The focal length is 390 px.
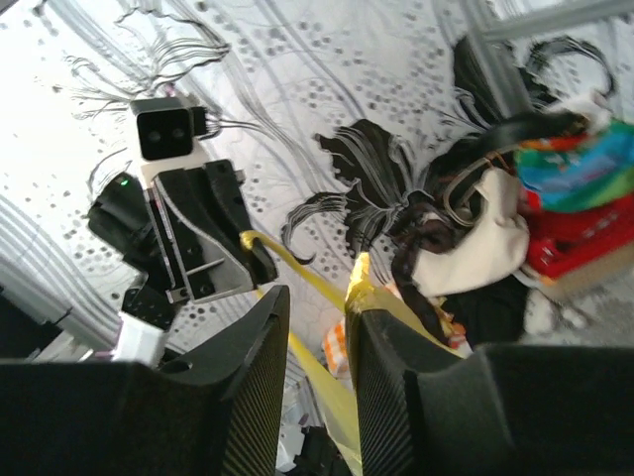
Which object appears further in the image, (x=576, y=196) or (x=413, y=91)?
(x=413, y=91)

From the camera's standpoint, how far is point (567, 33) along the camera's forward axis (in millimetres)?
650

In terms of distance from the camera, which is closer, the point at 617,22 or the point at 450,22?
the point at 617,22

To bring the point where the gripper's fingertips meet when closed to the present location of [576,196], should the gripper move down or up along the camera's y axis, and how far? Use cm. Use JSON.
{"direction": "up", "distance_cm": 9.8}

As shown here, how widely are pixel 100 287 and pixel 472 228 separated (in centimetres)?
78.6

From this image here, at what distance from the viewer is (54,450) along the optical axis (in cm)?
3.0

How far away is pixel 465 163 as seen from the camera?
2.784 ft

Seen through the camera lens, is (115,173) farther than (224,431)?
Yes

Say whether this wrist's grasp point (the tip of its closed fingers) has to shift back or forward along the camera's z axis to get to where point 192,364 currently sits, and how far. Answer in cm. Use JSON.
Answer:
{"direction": "back", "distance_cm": 7.5}

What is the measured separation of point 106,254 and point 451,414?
86.6 cm

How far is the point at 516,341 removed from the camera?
707mm

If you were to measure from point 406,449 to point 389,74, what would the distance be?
847 millimetres

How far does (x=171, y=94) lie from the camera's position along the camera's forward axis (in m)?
0.712

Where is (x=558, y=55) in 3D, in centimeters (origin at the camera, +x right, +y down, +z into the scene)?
(43.9, -34.5, 69.6)

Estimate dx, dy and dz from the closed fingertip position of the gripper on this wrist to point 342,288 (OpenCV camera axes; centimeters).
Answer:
(5.9, 9.2, 80.9)

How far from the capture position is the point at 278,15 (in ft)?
2.332

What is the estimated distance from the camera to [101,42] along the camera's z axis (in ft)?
2.151

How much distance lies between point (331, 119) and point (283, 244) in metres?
0.291

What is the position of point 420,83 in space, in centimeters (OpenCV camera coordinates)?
(22.0, -34.4, 82.6)

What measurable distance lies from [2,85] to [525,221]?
941mm

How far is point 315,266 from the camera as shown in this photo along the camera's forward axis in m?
0.919

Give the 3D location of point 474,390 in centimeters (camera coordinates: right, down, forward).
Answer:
(1.5, 1.4, 3.6)

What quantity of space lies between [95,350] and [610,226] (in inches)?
40.14

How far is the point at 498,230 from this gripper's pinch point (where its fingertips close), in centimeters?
60.7

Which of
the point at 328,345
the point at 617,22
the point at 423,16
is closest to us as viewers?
the point at 617,22

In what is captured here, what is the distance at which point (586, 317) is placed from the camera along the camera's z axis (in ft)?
2.155

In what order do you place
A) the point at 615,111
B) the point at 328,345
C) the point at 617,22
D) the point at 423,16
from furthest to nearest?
the point at 328,345 > the point at 423,16 > the point at 615,111 > the point at 617,22
